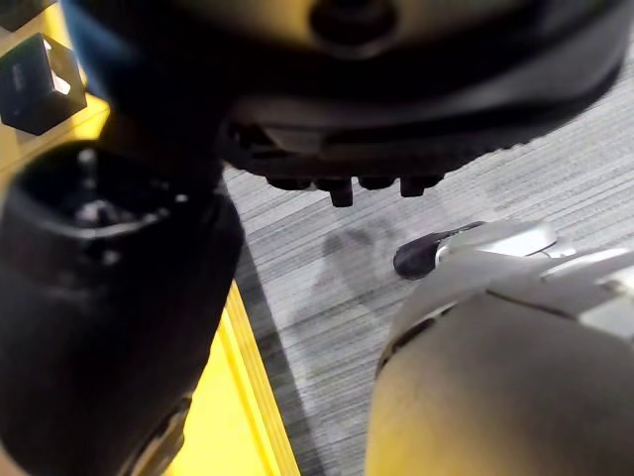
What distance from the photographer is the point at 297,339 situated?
0.675 metres

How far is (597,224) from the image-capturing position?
0.569 metres

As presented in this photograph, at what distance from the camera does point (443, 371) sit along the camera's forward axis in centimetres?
11.3

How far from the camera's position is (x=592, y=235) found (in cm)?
57.1

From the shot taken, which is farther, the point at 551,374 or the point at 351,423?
the point at 351,423

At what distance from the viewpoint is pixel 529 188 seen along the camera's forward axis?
58.9 centimetres

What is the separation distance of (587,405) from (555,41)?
0.076 meters

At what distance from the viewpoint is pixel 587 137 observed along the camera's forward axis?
576 mm

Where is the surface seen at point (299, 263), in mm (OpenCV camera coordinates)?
(-55, 41, 679)

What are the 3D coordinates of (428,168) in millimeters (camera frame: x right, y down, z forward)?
(27, -20, 78)

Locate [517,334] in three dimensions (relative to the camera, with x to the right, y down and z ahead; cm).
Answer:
(6.6, 3.0, 10.3)

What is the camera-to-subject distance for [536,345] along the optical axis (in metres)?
0.094

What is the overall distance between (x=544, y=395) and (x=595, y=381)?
0.012 meters

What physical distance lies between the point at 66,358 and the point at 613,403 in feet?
0.337

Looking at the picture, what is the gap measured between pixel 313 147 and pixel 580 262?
0.423 ft

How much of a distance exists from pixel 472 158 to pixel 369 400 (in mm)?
671

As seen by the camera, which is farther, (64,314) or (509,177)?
(509,177)

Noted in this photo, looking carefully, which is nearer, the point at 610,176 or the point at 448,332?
the point at 448,332

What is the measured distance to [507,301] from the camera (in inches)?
4.88

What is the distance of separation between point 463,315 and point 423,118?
0.107 m

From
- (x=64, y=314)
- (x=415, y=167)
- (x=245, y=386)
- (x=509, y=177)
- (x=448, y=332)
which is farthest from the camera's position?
(x=509, y=177)

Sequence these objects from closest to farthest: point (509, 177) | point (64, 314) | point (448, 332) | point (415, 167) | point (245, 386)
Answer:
point (64, 314) → point (415, 167) → point (448, 332) → point (245, 386) → point (509, 177)

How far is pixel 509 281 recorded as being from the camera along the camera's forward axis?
0.459 feet
